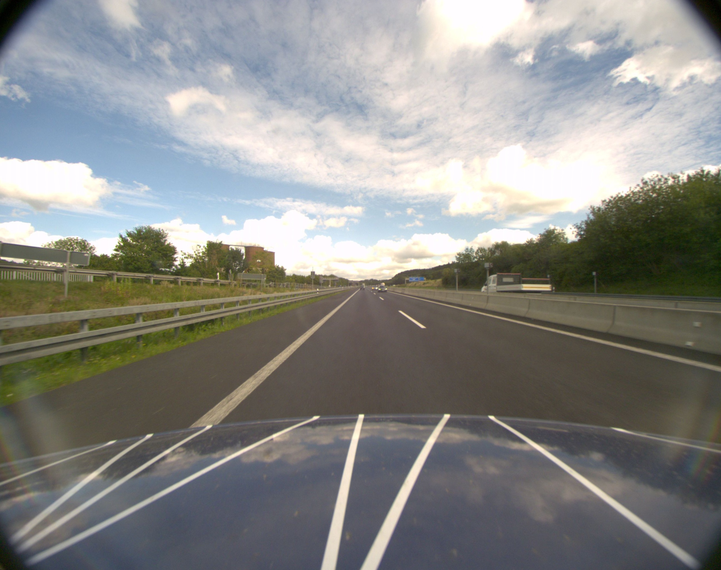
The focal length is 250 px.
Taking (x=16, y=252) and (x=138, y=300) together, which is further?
(x=138, y=300)

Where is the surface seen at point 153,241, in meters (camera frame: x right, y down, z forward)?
(-26.77, -5.86, 32.51)

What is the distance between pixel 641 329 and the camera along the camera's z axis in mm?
6167

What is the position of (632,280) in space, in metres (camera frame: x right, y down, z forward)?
(27.47, -0.77, 25.73)

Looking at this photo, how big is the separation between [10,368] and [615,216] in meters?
37.3

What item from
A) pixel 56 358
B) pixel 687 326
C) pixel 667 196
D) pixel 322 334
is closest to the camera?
pixel 56 358

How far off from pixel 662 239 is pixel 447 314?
91.1ft

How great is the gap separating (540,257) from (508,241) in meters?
9.50

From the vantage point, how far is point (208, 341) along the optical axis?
8.46m

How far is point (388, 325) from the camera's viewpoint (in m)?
10.4

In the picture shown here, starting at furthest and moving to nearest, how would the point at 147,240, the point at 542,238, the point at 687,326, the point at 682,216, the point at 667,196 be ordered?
1. the point at 542,238
2. the point at 147,240
3. the point at 682,216
4. the point at 667,196
5. the point at 687,326

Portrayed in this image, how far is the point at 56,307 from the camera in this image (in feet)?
30.1

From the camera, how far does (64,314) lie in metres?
8.37

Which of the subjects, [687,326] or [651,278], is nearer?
[687,326]

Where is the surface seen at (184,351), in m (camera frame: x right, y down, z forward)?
(-4.85, 1.73, 6.92)

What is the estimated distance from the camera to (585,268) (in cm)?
2853

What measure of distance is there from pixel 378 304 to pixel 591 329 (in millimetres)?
14269

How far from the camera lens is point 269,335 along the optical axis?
889cm

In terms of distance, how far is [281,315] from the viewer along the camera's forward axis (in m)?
14.8

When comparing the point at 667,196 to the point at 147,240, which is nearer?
the point at 667,196

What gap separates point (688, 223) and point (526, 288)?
57.4 ft

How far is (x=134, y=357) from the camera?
634cm

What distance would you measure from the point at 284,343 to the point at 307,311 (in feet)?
31.1
